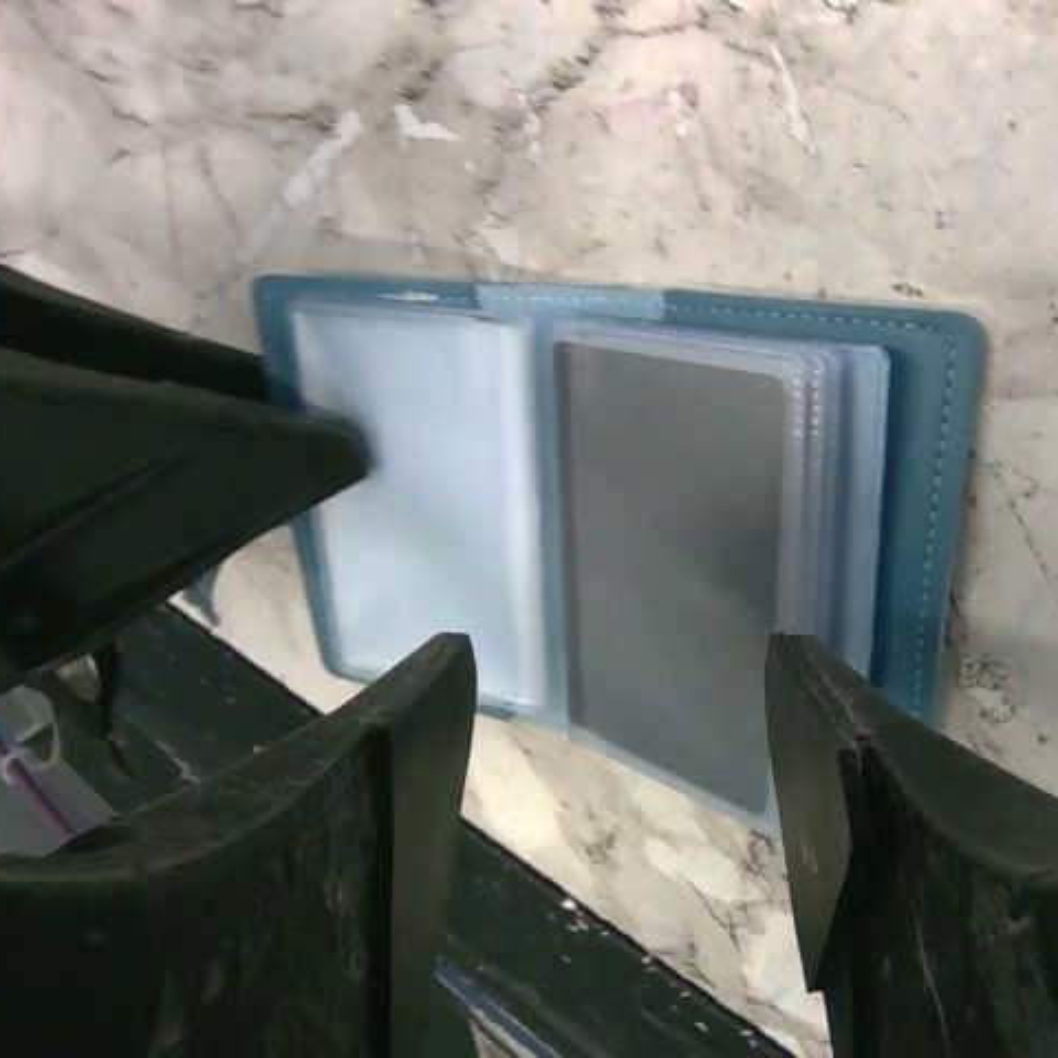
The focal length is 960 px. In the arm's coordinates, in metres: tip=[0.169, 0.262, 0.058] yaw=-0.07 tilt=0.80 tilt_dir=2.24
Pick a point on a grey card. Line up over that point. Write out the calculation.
Grey card: pixel (675, 457)
Where the gripper would land: (726, 591)
Gap right in the image ≈ -0.010 m
Gap up in the image ≈ 0.024 m
Image right, in the arm's axes = (cos(yaw), sin(yaw)) = (cos(-0.07), sin(-0.07)) = (0.998, -0.070)
Image up, in the arm's axes = (-sin(yaw), cos(yaw)) = (0.070, 0.998)
Move = gap right * image right + gap up * image up = -0.010 * (0.998, -0.070) + 0.024 * (0.070, 0.998) = (-0.008, 0.025) m
Goal = tip + move = (0.169, 0.262) + (-0.008, 0.025) = (0.161, 0.287) m
Length of the move = sqrt((-0.008)^2 + 0.025^2) = 0.026 m
Already lined up (within 0.02 m)? 0.026 >= 0.02, so no
